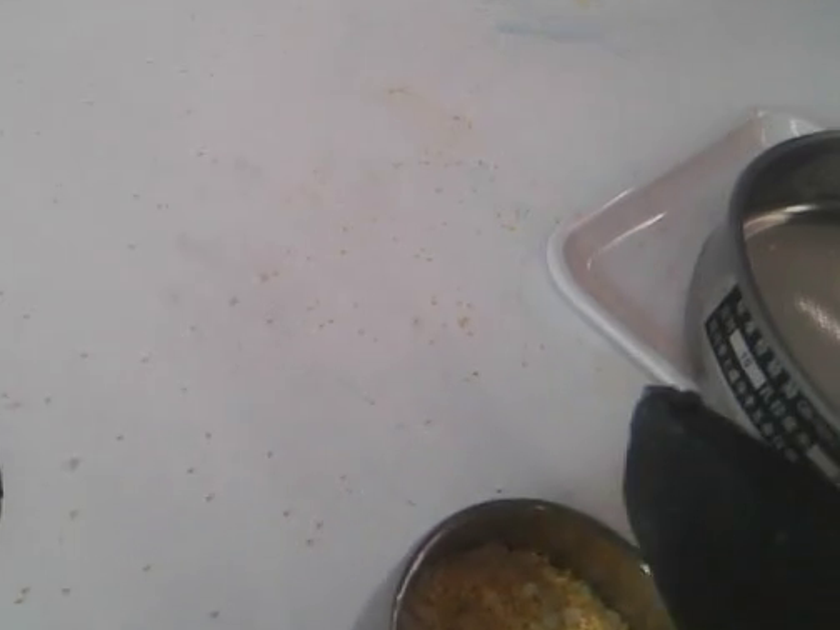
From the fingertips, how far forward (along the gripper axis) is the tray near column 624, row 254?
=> 21.7 centimeters
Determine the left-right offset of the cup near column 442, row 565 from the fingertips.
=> right by 3.0 centimeters
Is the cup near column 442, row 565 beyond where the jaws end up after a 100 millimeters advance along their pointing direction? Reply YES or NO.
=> NO
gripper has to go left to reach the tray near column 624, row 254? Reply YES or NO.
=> NO
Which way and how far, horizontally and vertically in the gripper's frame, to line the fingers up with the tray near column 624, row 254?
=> right by 13.2 centimeters, down by 5.9 centimeters
